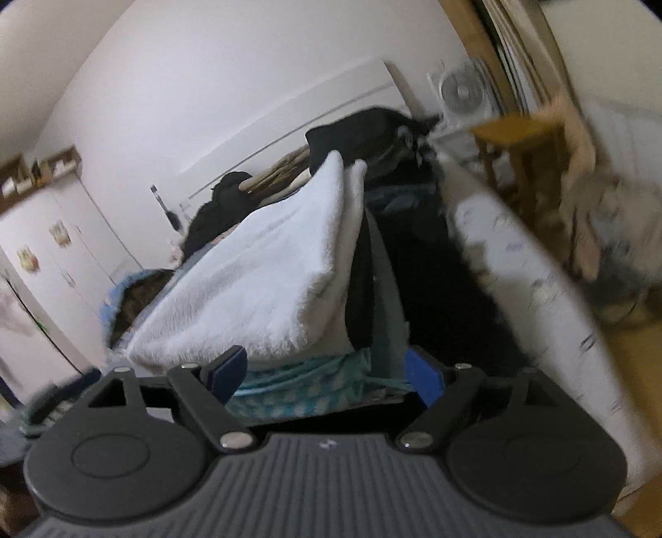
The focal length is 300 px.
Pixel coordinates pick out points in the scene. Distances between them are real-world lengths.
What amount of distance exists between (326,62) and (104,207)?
2379 millimetres

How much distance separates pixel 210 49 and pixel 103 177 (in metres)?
1.548

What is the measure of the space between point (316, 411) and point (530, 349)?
306mm

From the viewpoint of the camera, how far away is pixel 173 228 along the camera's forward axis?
7.796 feet

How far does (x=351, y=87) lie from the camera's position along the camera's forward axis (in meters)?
1.591

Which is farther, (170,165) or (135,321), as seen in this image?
(170,165)

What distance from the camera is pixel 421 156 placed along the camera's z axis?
70.5cm

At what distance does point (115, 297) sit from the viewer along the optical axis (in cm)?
148.9

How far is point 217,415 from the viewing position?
65mm

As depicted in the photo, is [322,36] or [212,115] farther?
[212,115]

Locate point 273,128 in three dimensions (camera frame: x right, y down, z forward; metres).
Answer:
(-0.348, -0.955, 1.796)

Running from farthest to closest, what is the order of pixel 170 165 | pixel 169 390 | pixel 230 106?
pixel 170 165 → pixel 230 106 → pixel 169 390

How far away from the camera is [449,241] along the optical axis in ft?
1.584

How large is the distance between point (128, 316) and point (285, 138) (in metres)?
1.447

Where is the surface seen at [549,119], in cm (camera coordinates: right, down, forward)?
(80.1, -56.7, 78.4)

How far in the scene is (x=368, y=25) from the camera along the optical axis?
1382mm

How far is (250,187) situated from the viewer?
1.707 metres

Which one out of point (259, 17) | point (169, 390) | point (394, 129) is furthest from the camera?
point (259, 17)

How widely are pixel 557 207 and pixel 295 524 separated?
4.166ft

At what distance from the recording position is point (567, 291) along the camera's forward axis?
35.1 centimetres

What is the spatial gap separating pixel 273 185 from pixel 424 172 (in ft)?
3.736

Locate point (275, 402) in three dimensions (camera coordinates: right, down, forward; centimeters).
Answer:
(-3.5, 8.4, 19.1)

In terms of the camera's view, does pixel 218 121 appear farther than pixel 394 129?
Yes
